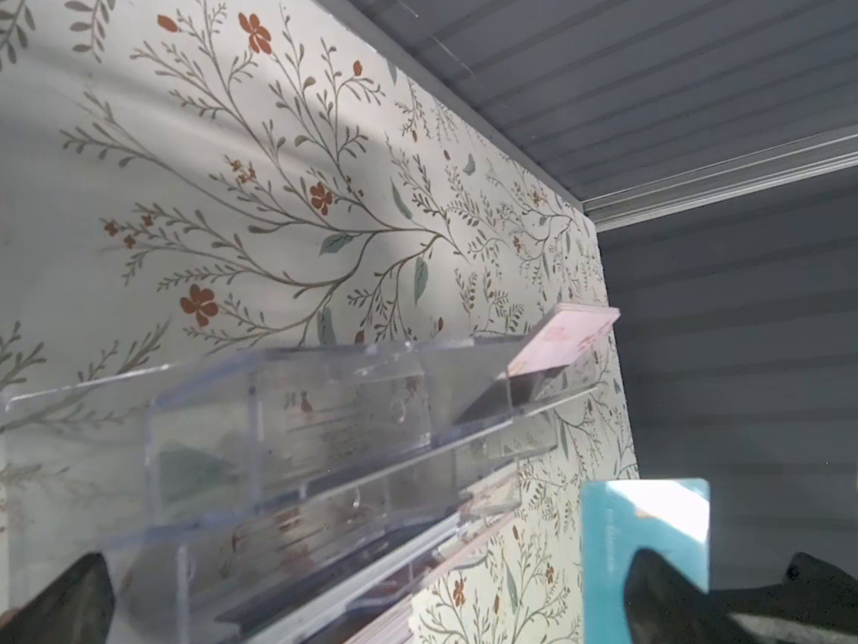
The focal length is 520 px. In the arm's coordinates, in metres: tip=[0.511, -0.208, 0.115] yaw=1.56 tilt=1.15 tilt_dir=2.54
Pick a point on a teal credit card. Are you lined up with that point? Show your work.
Teal credit card: at (634, 513)
Spot straight below the gripper: (103, 561)
Error right in the picture ≈ 0.184 m
Error up in the picture ≈ 0.011 m
Picture right, in the arm's axes = (cos(yaw), sin(yaw)) = (cos(1.56), sin(1.56)) = (0.011, 1.000)
Picture up, in the arm's axes = (-sin(yaw), cos(yaw)) = (-1.000, 0.011)
Move = error right × picture right + error up × picture up = 0.184 × (0.011, 1.000) + 0.011 × (-1.000, 0.011) = (-0.009, 0.184) m
New position = tip + move = (0.511, -0.208) + (-0.009, 0.184) = (0.502, -0.024) m
Distance to move = √((-0.009)² + 0.184²) = 0.184 m
Lined up (within 0.02 m)? 0.184 ≥ 0.02, so no
